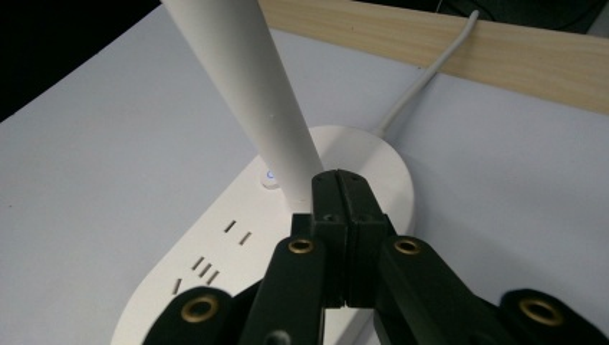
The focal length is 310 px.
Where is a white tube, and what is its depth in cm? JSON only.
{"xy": [223, 28], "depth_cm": 7.8}
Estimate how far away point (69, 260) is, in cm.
22.6
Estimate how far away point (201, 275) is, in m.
0.153
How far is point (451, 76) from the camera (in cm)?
21.9
